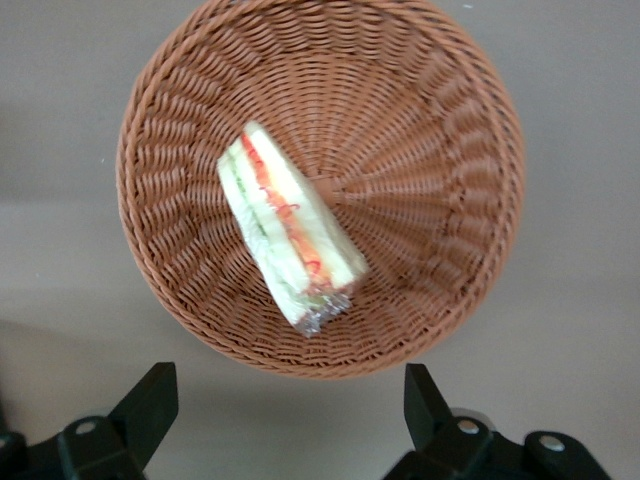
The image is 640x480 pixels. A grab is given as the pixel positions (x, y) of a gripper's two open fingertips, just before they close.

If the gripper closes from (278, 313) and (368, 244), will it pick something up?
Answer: Yes

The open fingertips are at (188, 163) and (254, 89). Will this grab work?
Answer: No

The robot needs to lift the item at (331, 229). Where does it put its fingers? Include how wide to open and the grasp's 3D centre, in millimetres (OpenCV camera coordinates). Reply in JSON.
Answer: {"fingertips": [[254, 279], [343, 224]], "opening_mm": 67, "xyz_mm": [-16, 5, 244]}

